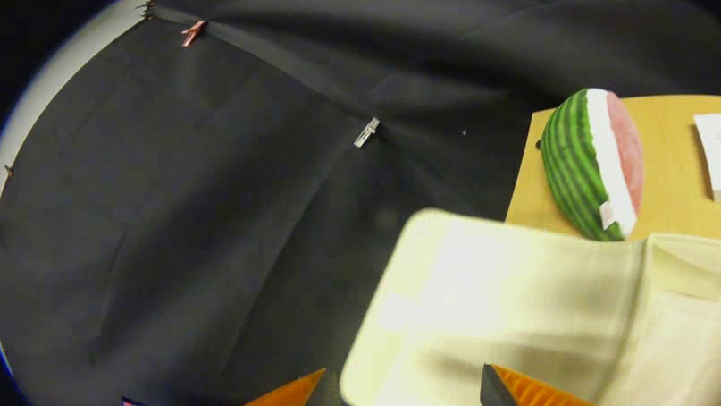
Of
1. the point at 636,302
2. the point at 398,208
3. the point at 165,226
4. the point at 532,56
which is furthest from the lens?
the point at 398,208

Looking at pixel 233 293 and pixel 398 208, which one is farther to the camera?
pixel 398 208

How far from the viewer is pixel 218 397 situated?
1.856 ft

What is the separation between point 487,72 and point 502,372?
0.724 meters

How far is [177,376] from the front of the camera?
53.9 cm

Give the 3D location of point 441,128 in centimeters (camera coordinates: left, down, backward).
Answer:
(-23.4, -26.7, -84.3)

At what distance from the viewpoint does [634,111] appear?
0.367 meters

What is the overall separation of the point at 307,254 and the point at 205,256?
26.9 centimetres

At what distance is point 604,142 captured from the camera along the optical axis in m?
0.278

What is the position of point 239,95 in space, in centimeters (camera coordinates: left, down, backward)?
(34.4, -35.6, -72.5)

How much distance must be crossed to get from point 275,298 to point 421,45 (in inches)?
31.59

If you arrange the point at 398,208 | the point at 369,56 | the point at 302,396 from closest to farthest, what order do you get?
the point at 302,396, the point at 369,56, the point at 398,208

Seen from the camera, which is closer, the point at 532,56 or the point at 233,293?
the point at 532,56

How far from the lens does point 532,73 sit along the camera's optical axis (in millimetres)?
543

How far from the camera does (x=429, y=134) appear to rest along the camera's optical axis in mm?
887

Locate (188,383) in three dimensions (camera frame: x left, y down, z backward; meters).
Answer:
(0.503, 0.507, -0.547)

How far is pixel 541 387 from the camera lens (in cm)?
8.4

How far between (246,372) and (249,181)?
569mm

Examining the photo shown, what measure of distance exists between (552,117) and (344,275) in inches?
25.67

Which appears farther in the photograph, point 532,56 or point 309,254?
point 309,254

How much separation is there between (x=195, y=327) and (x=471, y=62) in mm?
1002

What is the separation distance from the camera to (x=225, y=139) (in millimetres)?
700

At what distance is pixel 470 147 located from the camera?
860mm
